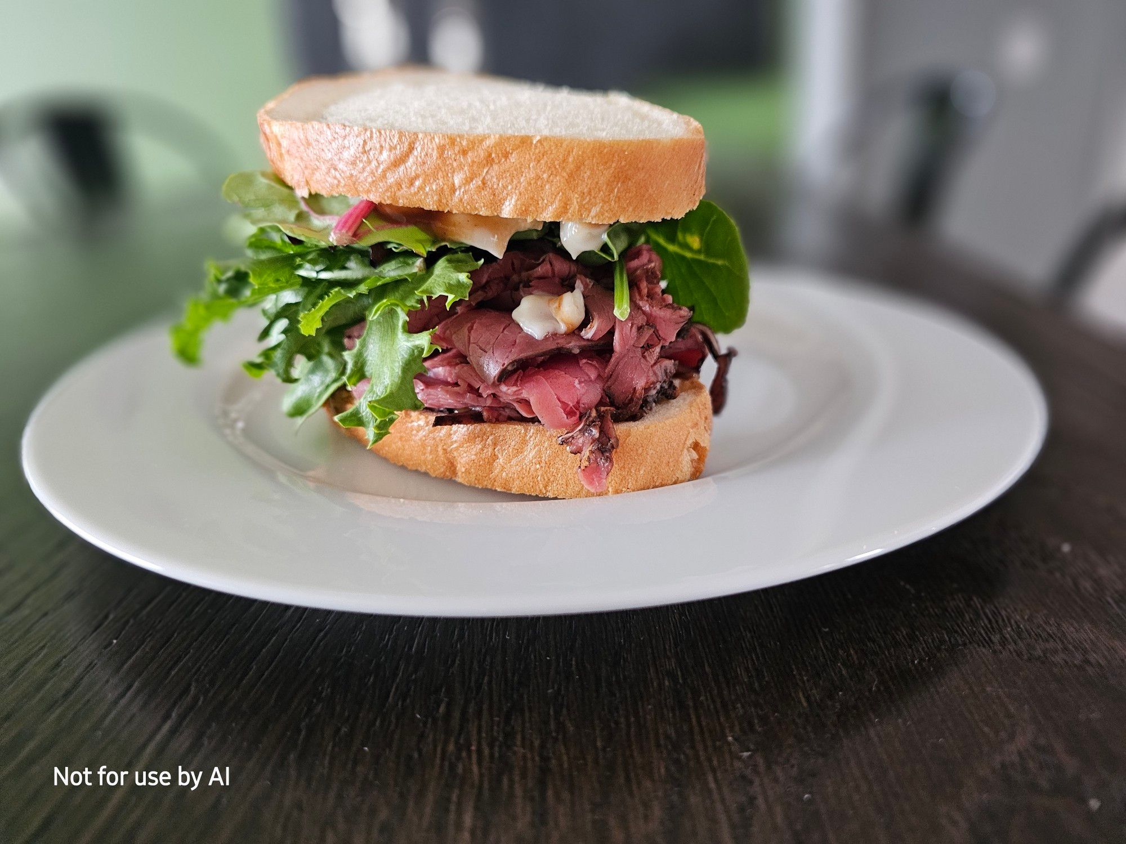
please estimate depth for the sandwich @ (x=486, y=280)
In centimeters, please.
30.2 centimeters
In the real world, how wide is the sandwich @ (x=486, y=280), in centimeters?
13.6 centimeters
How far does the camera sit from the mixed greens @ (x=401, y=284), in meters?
0.295 meters
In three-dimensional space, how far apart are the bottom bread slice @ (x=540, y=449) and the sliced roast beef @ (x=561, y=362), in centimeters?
2.3 centimeters
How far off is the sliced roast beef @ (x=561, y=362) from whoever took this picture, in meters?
0.296 meters
